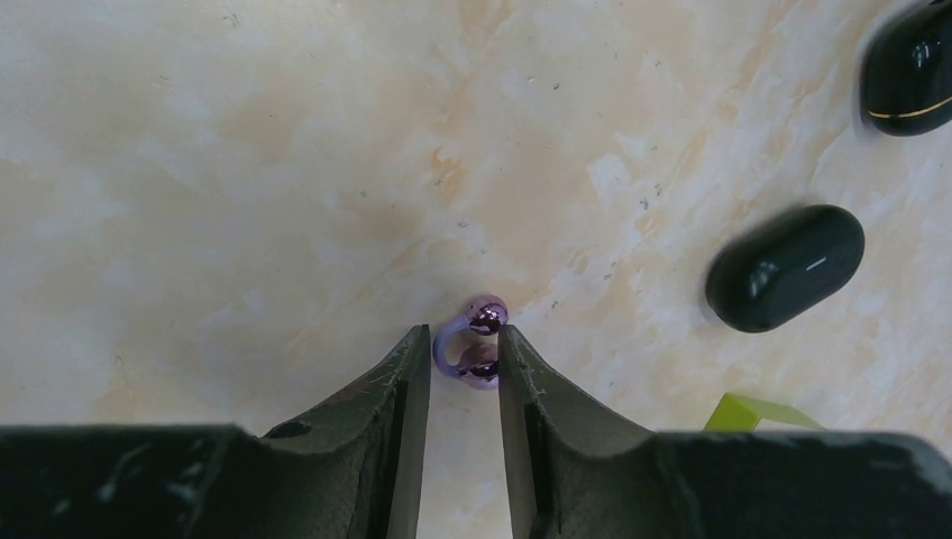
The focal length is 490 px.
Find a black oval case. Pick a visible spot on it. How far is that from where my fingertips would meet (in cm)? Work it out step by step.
Where the fingertips would meet: pixel (463, 340), depth ≈ 14.9 cm
Black oval case: pixel (778, 272), depth ≈ 17.5 cm
Ahead = object depth - fingertip depth = 17.5 - 14.9 = 2.6 cm
Right of the fingertips ≈ 11.4 cm
Down from the fingertips ≈ -2.1 cm
Straight-line distance = √(ahead² + right² + down²) = √(2.6² + 11.4² + (-2.1)²) = 11.9 cm
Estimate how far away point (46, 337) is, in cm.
11.5
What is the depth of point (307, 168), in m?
0.123
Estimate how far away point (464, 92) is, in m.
0.131
